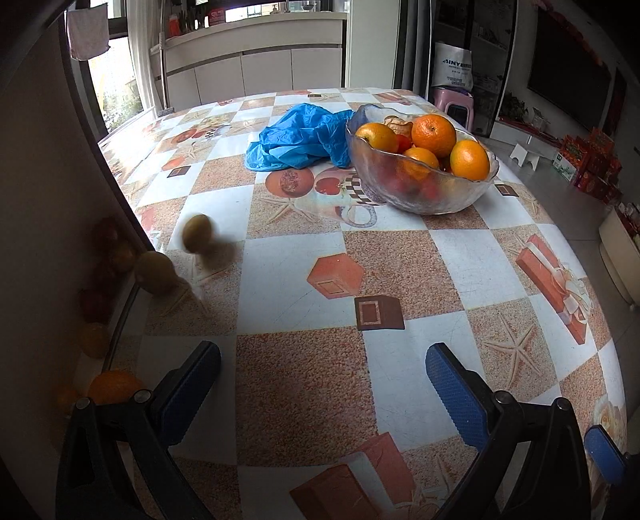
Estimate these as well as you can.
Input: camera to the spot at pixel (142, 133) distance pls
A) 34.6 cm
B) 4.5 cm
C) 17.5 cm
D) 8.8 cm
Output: A)
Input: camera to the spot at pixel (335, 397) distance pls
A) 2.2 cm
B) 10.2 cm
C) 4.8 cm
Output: B)
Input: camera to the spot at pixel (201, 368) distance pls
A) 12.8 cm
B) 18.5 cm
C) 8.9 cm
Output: C)
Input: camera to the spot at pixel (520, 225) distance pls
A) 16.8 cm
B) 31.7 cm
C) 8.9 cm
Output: A)
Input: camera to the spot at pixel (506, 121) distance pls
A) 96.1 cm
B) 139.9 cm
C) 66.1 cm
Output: B)
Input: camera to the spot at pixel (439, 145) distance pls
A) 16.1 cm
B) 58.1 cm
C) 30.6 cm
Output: A)
